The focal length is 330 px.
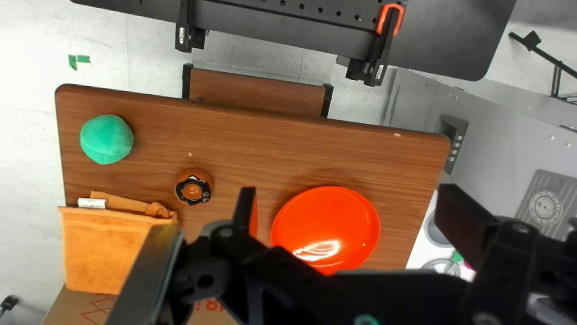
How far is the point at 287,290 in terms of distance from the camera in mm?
81

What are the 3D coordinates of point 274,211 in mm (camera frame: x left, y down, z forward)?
(26, 82, 563)

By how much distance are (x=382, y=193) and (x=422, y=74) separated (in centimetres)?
62.8

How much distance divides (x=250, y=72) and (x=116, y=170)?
785 millimetres

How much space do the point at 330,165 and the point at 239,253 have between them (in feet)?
1.437

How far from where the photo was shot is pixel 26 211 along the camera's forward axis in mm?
1385

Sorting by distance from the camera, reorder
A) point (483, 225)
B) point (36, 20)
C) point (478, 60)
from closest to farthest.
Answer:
point (483, 225)
point (478, 60)
point (36, 20)

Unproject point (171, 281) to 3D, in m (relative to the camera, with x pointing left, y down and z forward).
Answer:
(0.033, 0.033, 0.092)

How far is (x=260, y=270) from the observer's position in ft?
0.290

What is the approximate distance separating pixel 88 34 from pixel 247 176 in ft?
3.148

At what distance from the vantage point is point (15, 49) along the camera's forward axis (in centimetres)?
112.5

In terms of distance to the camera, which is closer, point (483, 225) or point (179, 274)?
point (179, 274)

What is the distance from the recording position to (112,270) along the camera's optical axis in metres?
0.576

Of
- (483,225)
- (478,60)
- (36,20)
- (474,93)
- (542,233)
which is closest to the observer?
(483,225)

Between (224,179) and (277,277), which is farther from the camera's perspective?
(224,179)

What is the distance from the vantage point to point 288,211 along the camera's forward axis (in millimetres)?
564

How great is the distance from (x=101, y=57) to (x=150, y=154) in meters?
0.849

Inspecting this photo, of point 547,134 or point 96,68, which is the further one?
point 96,68

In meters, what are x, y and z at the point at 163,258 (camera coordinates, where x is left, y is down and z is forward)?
(0.037, 0.028, 0.098)

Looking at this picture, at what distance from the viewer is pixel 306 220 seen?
0.578 meters

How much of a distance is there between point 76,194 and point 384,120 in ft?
3.560

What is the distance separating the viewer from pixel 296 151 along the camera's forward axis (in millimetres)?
520

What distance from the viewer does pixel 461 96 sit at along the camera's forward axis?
32.02 inches
